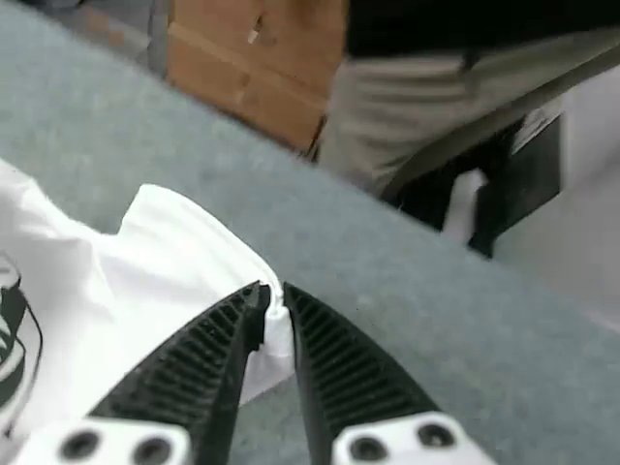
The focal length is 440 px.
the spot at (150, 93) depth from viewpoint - 48 cm
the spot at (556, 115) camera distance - 86 cm
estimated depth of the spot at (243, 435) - 33 cm
